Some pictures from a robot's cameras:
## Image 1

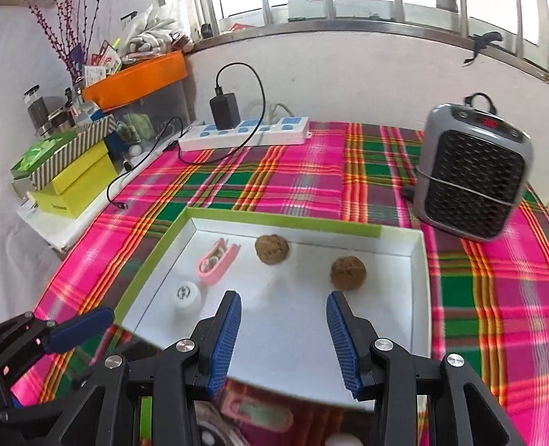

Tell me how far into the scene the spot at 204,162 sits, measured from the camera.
409 millimeters
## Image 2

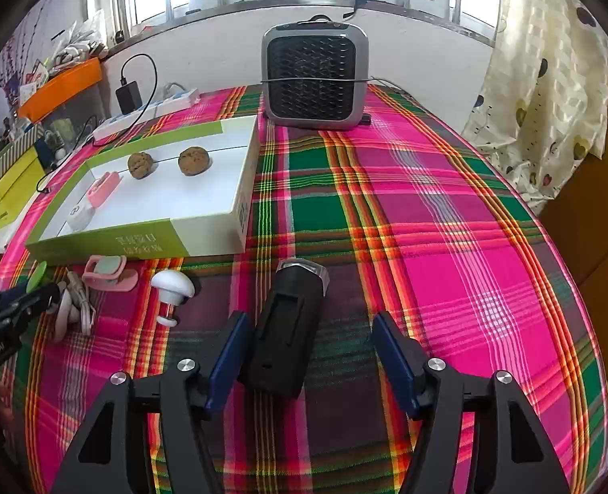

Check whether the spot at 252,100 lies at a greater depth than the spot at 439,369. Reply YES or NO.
YES
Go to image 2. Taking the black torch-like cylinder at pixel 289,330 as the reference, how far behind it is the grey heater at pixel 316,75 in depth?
109 millimeters
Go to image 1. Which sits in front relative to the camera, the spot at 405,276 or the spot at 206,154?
the spot at 405,276
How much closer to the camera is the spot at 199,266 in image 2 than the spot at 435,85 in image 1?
218 millimeters
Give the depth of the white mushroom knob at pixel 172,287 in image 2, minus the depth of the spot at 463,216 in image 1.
-77 millimeters
